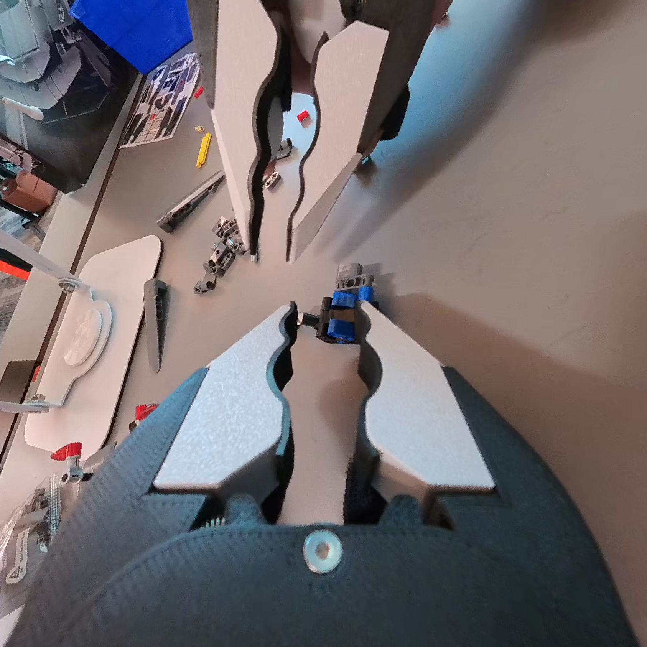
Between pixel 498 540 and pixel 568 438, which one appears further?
pixel 568 438

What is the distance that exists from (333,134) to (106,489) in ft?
0.480

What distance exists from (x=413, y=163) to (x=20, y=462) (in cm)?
47.3

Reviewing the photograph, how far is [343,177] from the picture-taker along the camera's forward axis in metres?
0.146

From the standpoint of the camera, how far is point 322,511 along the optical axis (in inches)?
6.03

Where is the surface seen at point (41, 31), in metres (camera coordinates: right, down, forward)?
(-0.397, -0.412, 0.459)

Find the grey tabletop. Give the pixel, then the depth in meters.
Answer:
(515, 168), 0.164 meters

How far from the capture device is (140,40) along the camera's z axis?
19.13 inches

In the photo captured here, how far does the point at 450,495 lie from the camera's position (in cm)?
6.0

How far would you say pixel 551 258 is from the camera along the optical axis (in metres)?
0.141

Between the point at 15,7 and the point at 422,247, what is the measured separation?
653mm

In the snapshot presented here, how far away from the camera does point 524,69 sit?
181 mm

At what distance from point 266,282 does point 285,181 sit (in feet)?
0.298

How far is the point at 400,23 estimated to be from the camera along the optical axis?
0.390 ft

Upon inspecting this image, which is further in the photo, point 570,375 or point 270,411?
point 570,375

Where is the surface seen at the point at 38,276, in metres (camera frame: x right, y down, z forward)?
(-0.446, -0.073, 0.491)

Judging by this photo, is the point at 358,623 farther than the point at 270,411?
No

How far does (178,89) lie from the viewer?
43.7 cm
